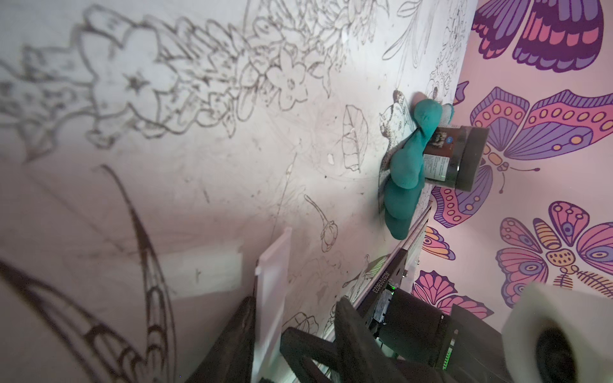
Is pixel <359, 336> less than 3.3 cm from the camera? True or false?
False.
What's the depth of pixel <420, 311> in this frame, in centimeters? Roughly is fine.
23
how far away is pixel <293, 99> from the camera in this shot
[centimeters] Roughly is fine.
9
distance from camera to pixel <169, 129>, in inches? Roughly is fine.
2
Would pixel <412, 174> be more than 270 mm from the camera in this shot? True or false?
False.
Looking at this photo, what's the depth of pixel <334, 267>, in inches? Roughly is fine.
6
